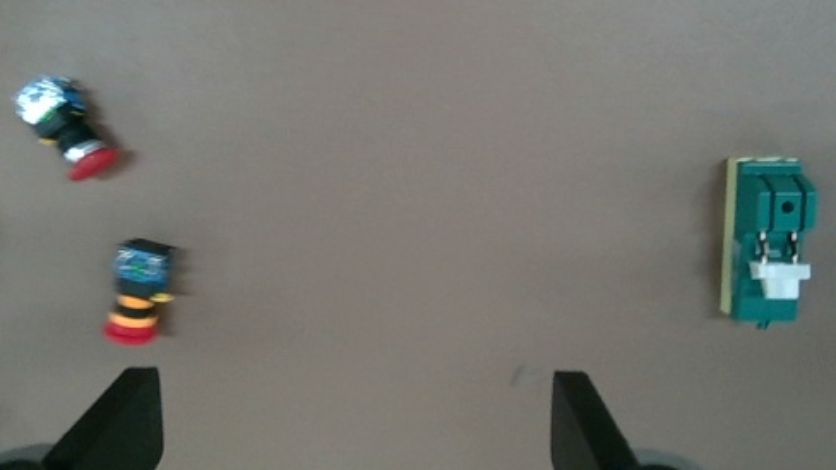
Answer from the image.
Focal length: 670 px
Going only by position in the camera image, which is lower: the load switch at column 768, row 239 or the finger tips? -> The finger tips
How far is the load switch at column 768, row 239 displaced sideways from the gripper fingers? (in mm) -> Right by 278 mm
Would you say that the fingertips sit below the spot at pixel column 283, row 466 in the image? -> No
